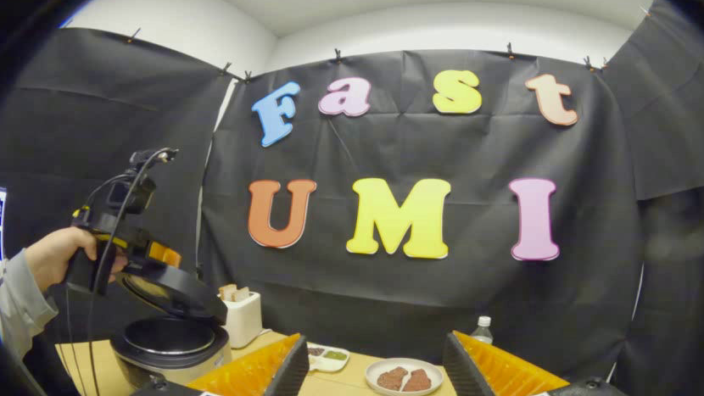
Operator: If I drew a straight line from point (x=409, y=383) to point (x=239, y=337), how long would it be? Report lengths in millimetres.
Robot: roughly 489 mm
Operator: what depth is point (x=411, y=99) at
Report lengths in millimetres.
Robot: roughly 972 mm
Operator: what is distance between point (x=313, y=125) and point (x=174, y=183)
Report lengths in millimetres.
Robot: roughly 674 mm
